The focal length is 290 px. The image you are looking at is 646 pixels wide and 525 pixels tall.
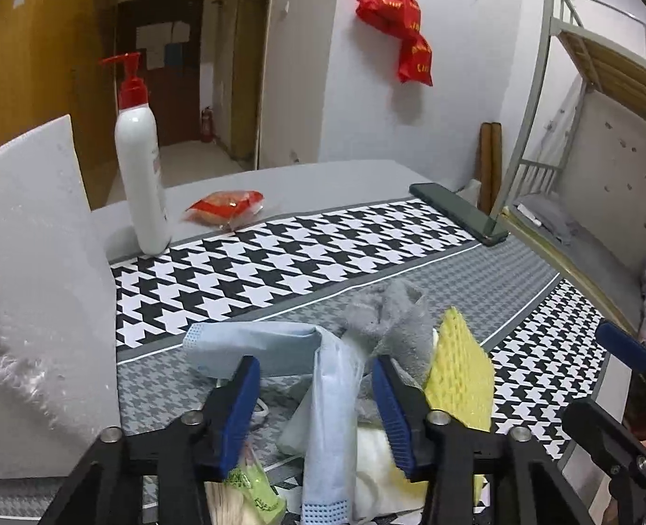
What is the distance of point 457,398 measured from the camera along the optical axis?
0.423 feet

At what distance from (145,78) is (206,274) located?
12.046 feet

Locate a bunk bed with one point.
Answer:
(622, 63)

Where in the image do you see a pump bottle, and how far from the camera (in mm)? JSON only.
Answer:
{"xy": [140, 180], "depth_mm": 211}

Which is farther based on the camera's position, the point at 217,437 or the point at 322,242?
the point at 322,242

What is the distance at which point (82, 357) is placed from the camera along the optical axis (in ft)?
0.349

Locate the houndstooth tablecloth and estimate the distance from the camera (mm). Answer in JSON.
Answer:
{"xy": [313, 251], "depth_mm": 288}

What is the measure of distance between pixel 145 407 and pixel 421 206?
0.415m

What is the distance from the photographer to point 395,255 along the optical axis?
0.989 ft

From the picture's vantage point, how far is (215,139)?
10.365 feet

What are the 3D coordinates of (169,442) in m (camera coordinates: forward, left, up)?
(0.057, 0.040, -0.046)

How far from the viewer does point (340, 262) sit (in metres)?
0.280

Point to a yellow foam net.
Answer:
[460,374]

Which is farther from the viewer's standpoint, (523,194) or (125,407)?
(523,194)

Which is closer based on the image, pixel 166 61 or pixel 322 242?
pixel 322 242

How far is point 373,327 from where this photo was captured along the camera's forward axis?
0.563ft

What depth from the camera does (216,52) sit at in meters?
2.506

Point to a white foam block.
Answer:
(16,313)

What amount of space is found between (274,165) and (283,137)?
24.3 cm

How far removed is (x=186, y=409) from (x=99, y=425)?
60 mm

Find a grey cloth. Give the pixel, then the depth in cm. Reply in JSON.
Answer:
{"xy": [387, 316], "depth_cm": 17.4}

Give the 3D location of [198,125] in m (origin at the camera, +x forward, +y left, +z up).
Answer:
(3.147, 1.558, 1.777)

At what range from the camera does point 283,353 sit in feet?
0.429
